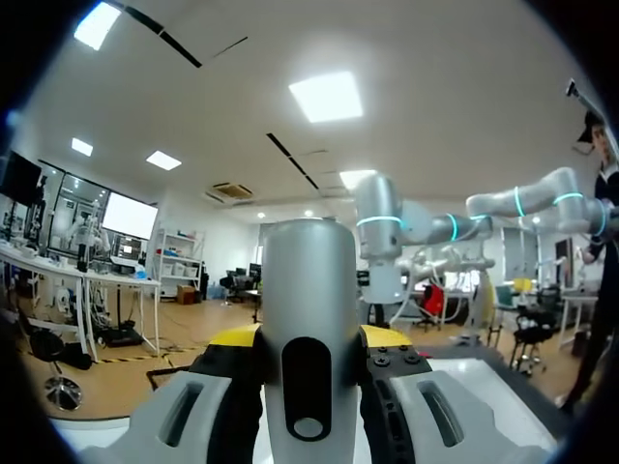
Based on this photo, what's the distance between the surface at (456, 269) and the surface at (214, 314), in centimetres? Number only. 383
what is distance between the surface at (191, 115) and the surface at (162, 248)
Report lengths in centimetres. Number only. 284
Relative to the camera, is the surface at (456, 269) nearer than the surface at (162, 248)? (Y/N) Y
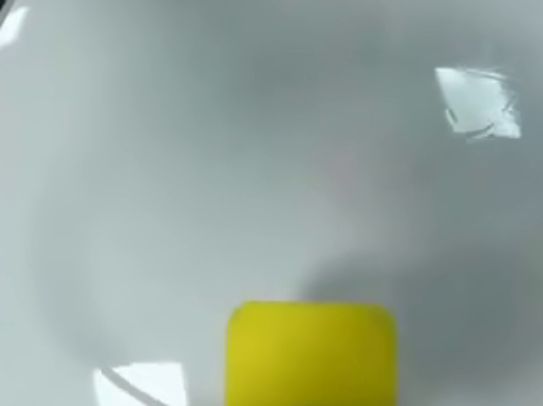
Based on this photo, what's the distance between the surface at (310, 147) and the surface at (345, 207), in centimetres? Number only. 4
what is distance between the surface at (268, 350) and the surface at (312, 56)
Report lengths in centimetres. Number only. 18
Relative to the camera, is the surface at (345, 207) nearer than the surface at (342, 338)? (Y/N) N
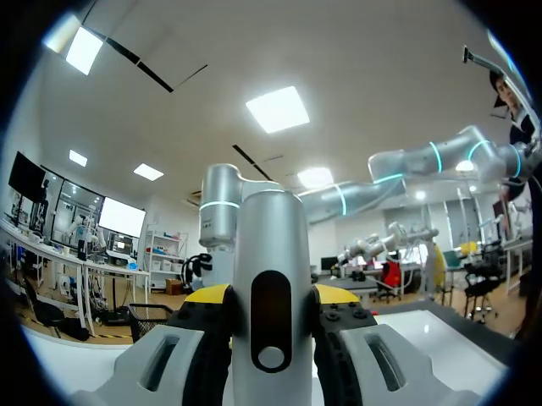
Based on this photo, what's the distance between the probe seen at (271, 280) and the surface at (353, 101), in centimetres? Number only. 226
what is distance between the surface at (243, 65) and the surface at (346, 239)
Report lengths in centimetres. Number only. 455
Relative to the camera, is the probe seen at (271, 280) nearer than the surface at (353, 101)? (Y/N) Y
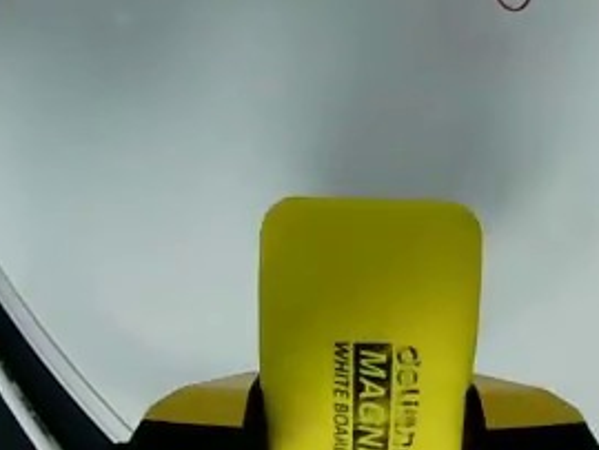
Based on this photo, what's the distance between the eraser seen at (369, 393) and the surface at (23, 180), in centimetres? Number only. 26
what is distance between the surface at (404, 218) and the surface at (127, 56)
Report lengths in centimetres. Number only. 21
Relative to the camera, is the eraser seen at (369, 393) nearer than the surface at (351, 80)? (Y/N) Y
